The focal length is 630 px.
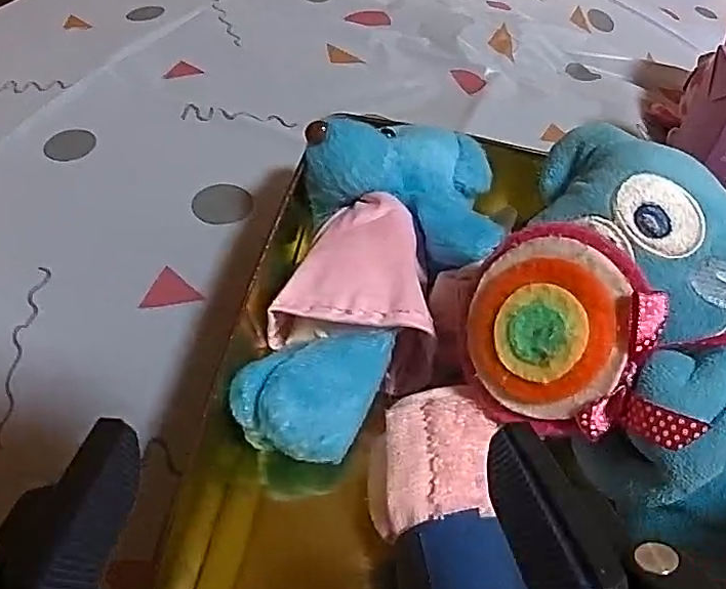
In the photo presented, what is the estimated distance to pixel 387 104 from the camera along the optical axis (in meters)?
0.387

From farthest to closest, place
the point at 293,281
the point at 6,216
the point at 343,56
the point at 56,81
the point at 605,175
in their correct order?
the point at 343,56
the point at 56,81
the point at 6,216
the point at 293,281
the point at 605,175

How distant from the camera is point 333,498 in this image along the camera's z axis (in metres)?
0.209

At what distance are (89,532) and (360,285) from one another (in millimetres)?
144

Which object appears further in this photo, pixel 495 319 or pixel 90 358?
pixel 90 358

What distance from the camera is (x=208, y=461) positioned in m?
0.190

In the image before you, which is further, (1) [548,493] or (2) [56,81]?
(2) [56,81]

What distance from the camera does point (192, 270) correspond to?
10.72 inches

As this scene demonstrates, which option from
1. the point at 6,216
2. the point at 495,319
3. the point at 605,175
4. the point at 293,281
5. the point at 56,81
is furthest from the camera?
the point at 56,81

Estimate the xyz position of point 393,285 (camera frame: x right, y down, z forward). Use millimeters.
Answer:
(10, -3, 215)

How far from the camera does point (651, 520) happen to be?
0.539 feet

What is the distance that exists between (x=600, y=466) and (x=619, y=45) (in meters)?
0.467

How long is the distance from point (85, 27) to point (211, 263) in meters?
0.281

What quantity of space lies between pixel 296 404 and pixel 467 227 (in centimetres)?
8.7

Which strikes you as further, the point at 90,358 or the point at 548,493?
the point at 90,358

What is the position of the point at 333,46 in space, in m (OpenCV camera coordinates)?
(-0.019, -0.179, 0.430)

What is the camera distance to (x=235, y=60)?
0.403 m

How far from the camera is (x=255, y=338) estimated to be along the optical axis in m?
0.212

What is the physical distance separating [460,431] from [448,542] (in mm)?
34

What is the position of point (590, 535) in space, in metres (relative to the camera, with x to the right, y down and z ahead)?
(0.033, 0.034, 0.081)

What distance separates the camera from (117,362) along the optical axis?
0.233m

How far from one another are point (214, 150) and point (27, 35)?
0.224 metres

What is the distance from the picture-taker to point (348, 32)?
1.464 feet
